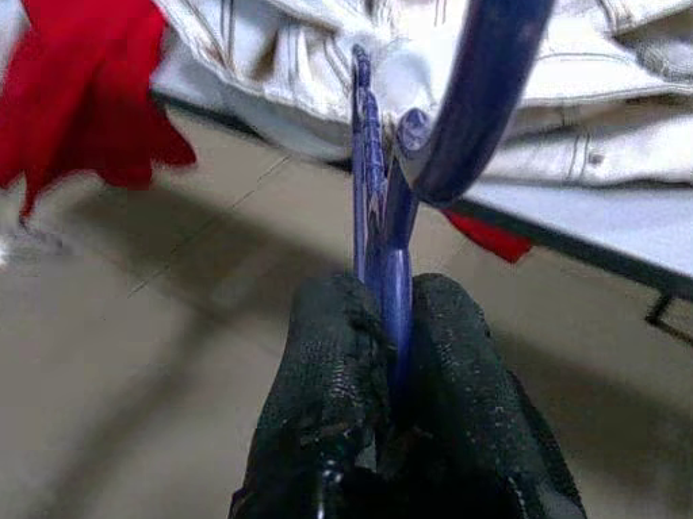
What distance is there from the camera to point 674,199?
12.33 inches

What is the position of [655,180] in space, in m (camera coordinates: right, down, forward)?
(0.185, -0.048, 0.323)

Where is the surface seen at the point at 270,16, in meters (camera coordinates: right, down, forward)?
(-0.050, -0.159, 0.350)

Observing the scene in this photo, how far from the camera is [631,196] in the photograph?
31.4 cm

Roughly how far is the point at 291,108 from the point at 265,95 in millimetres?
20

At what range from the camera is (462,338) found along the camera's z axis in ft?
0.236

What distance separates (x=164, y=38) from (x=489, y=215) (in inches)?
11.08

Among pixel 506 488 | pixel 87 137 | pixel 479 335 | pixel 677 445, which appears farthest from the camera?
pixel 677 445

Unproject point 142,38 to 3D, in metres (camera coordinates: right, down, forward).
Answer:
(-0.153, -0.166, 0.399)

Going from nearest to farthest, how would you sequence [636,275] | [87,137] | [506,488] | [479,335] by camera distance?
[506,488] → [479,335] → [636,275] → [87,137]

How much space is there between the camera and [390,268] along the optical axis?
0.083 m

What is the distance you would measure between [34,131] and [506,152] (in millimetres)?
359

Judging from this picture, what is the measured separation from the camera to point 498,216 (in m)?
0.309

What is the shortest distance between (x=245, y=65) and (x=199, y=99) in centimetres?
4.4

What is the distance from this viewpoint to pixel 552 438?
2.45 inches

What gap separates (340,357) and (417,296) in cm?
2.2

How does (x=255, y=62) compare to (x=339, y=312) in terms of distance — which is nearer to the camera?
(x=339, y=312)

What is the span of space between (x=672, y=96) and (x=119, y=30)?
378 millimetres

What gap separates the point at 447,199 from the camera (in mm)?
60

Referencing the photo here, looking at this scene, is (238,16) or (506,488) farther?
(238,16)

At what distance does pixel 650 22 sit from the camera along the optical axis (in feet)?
1.139

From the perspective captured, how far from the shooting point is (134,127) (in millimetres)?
432

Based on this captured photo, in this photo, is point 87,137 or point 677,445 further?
point 677,445
